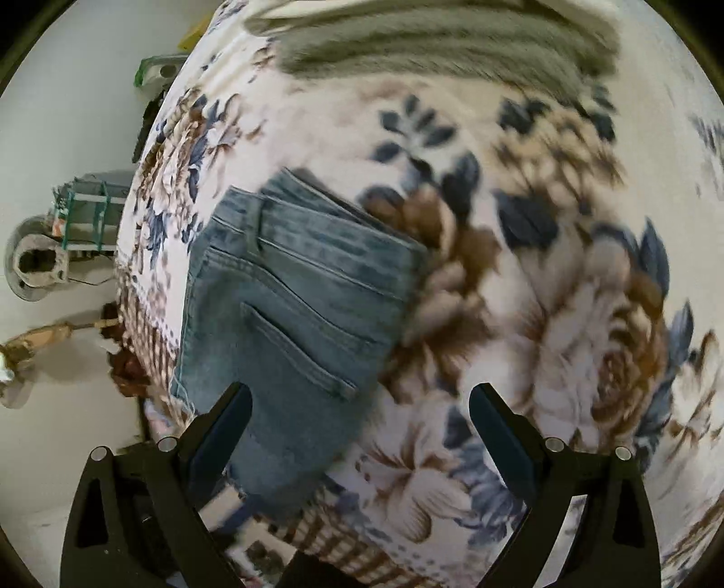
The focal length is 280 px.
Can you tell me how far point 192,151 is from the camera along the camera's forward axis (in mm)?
351

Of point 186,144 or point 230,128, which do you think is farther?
point 186,144

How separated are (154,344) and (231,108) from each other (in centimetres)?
46.4

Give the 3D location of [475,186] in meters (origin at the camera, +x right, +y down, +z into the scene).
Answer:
(0.072, -0.074, 0.150)

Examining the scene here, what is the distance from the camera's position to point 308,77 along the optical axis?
223 millimetres

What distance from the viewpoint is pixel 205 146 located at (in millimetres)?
329

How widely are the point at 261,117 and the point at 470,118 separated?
9.55 inches

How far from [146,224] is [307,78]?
0.472 meters

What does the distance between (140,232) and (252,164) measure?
0.446 meters

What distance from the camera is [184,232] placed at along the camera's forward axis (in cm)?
35.5

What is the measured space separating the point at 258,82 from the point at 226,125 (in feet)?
0.253

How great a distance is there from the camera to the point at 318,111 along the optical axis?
0.708 feet

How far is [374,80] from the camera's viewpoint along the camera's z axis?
0.606 ft

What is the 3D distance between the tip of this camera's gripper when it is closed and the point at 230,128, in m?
0.369

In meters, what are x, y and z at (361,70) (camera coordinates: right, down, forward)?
(0.003, -0.221, 0.191)

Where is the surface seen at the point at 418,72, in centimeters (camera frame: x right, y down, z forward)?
(4.9, -19.2, 16.3)

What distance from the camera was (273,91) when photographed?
25.0 cm

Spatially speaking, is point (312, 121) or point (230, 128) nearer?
point (312, 121)

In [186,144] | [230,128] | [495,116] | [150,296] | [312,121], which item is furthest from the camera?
[150,296]

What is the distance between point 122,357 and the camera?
4.612ft

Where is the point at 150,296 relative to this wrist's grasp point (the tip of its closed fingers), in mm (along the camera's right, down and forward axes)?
(-417, -58, 317)

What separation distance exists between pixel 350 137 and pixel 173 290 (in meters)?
0.363

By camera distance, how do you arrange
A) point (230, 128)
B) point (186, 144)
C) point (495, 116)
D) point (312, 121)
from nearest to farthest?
point (495, 116) < point (312, 121) < point (230, 128) < point (186, 144)

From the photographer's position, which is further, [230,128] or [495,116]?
[230,128]

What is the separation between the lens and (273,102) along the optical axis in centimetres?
25.0

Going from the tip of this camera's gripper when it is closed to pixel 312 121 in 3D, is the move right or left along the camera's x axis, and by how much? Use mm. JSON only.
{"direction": "left", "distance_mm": 44}
